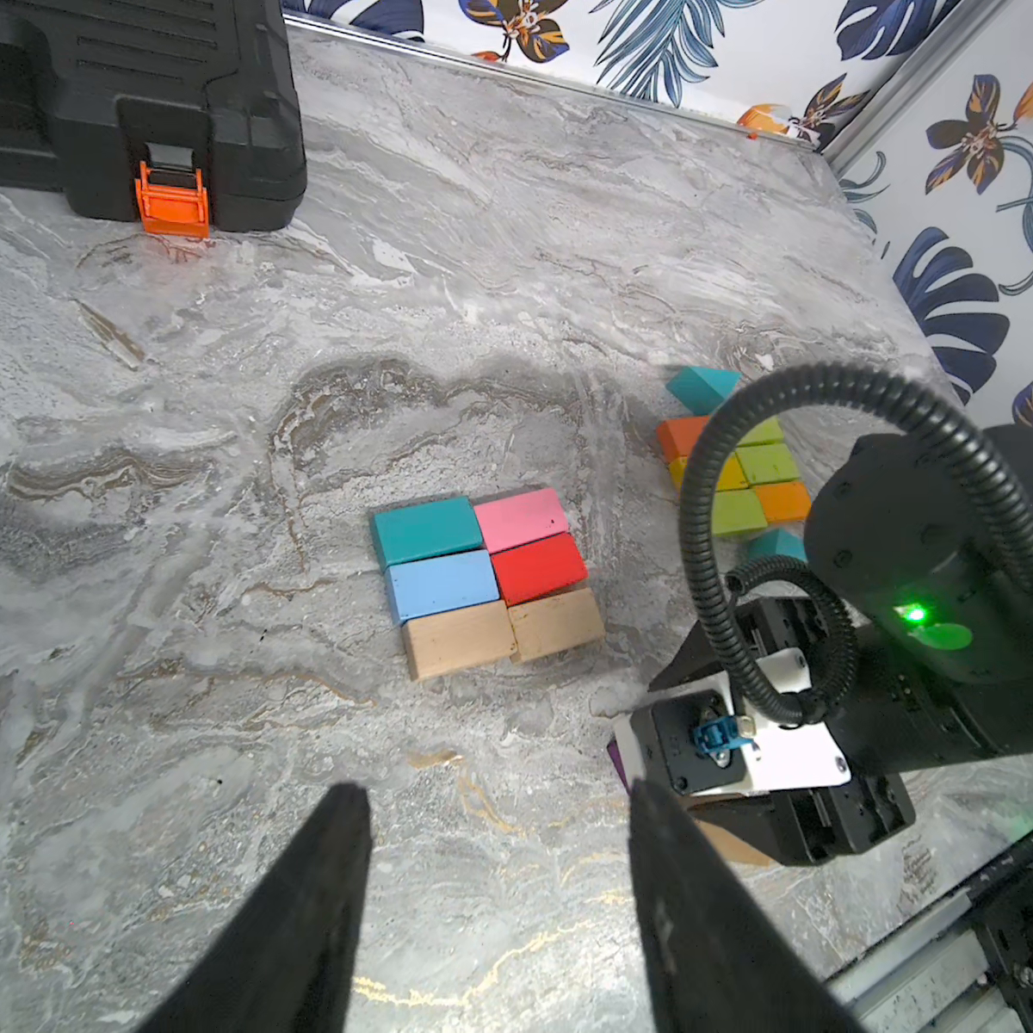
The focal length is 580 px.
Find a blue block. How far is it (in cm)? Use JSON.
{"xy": [448, 583], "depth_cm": 32.6}
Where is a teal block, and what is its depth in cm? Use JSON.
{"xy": [431, 528], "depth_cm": 33.5}
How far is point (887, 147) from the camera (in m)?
0.747
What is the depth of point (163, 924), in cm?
23.7
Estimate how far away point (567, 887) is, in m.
0.299
